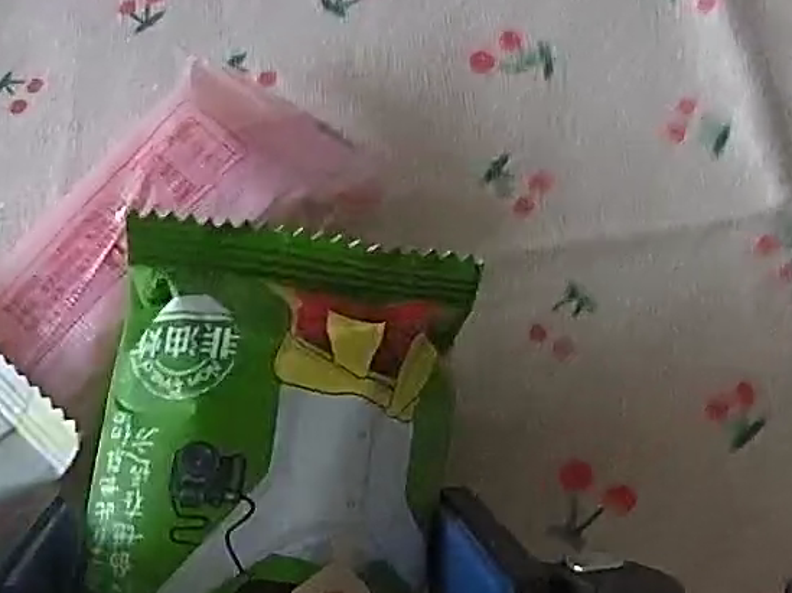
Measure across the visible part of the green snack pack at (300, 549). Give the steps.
True size ≈ 3.9 cm
Opposite edges: (86, 514), (425, 570)
Size in pixels = √((425 − 86)² + (570 − 514)²) = 344 px
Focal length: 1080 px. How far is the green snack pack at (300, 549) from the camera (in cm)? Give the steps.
Distance = focal length × true size / size in pixels = 1080 × 3.9 / 344 = 12.2 cm
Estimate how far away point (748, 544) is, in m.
0.164
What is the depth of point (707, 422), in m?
0.175
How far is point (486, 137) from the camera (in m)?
0.207
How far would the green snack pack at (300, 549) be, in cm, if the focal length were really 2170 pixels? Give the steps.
Distance = focal length × true size / size in pixels = 2170 × 3.9 / 344 = 24.6 cm
